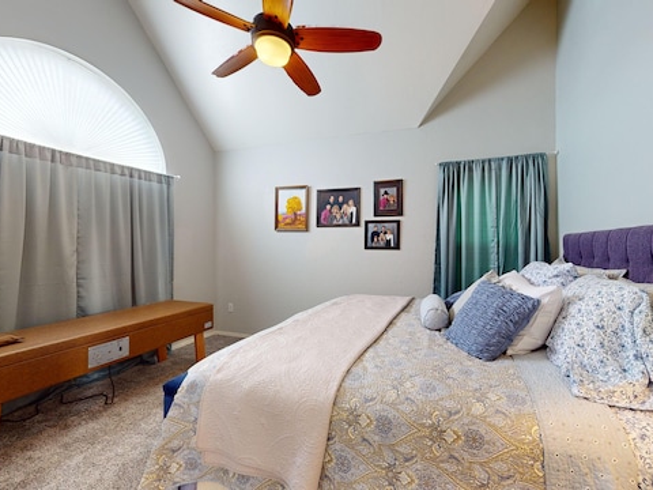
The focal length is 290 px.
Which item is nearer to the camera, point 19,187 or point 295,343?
point 295,343

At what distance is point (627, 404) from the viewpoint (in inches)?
30.7

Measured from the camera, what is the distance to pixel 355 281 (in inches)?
131

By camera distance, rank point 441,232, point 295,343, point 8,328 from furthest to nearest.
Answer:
1. point 441,232
2. point 8,328
3. point 295,343

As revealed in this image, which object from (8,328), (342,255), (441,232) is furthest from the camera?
(342,255)

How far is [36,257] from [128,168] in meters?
1.04

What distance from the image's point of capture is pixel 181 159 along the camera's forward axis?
11.5 ft

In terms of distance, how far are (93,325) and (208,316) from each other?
853 millimetres

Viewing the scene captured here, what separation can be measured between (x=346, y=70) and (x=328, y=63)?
0.18 metres

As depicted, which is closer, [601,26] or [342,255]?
[601,26]

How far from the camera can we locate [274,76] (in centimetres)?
298

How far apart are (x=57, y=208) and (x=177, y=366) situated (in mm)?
1619

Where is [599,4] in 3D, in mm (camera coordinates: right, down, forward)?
(1772, -1554, 1732)

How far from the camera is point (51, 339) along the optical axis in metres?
1.87

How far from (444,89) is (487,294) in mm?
2294

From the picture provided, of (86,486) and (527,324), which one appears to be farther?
(86,486)

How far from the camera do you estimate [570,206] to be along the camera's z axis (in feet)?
7.36

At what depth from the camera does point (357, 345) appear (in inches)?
53.0

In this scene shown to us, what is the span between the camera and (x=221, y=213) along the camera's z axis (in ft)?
13.1

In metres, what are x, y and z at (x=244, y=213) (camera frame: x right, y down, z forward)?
(-1.03, -0.42, 3.88)

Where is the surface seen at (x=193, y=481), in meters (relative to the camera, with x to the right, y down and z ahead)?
(-0.47, 0.85, 1.09)

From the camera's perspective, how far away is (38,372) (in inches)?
68.0

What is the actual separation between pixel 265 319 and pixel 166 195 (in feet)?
5.94
